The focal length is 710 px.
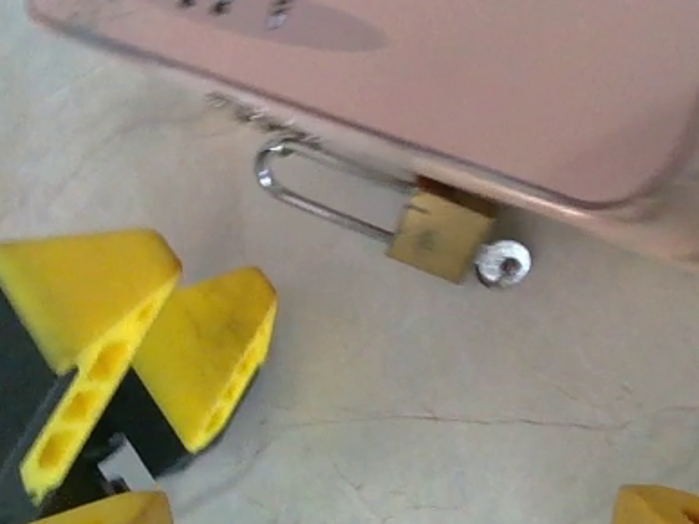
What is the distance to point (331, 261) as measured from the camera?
0.266m

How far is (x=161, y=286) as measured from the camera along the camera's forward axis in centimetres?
16.9

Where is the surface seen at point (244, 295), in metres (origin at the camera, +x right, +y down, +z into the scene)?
(-0.035, 0.011, 0.241)

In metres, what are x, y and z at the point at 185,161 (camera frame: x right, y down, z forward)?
(-0.075, -0.046, 0.326)

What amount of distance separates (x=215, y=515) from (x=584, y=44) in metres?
0.229

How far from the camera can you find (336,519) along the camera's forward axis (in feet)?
0.811

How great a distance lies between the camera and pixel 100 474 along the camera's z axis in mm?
231

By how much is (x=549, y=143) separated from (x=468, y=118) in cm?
1.9

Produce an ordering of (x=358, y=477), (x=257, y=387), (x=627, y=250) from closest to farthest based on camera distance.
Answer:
(x=627, y=250) → (x=358, y=477) → (x=257, y=387)

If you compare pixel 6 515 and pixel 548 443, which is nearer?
pixel 6 515

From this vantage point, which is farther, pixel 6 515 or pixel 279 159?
pixel 279 159

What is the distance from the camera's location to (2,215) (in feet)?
1.369

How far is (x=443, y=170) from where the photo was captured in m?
0.144

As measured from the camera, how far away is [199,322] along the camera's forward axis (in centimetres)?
24.3

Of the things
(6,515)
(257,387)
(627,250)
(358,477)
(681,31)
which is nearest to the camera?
(681,31)

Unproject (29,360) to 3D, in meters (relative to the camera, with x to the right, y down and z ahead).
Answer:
(-0.068, 0.021, 0.152)

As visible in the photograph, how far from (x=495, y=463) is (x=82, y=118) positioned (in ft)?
0.940

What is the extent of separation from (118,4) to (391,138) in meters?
0.120

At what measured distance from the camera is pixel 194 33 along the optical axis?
198 millimetres

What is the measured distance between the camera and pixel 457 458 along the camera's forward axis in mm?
223

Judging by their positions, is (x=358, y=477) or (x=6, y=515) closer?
(x=6, y=515)

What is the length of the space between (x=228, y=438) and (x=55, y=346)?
14.2cm

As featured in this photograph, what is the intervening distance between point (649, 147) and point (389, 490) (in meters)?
0.157
